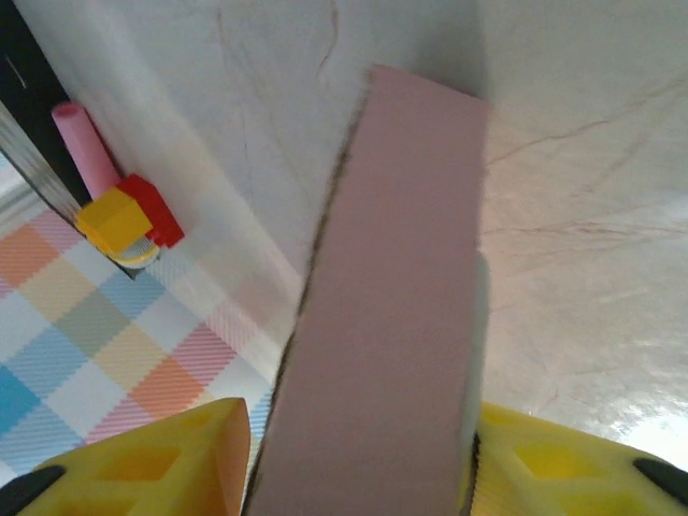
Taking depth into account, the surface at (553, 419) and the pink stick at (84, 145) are 37 cm apart.
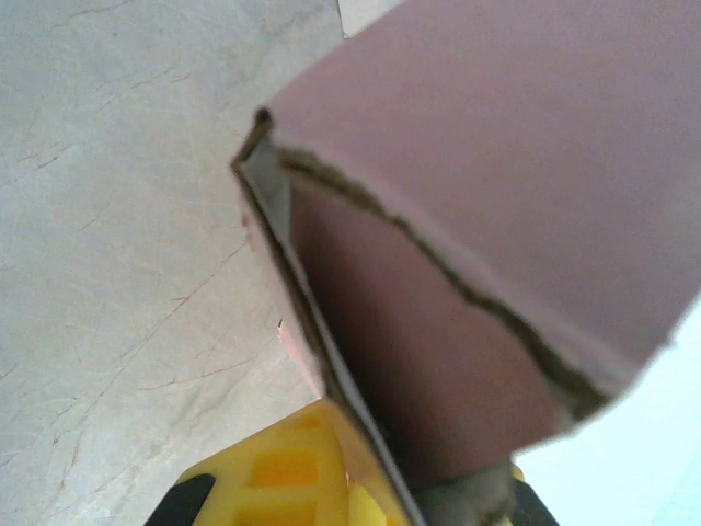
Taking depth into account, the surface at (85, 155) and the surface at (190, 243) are 6 cm apart.
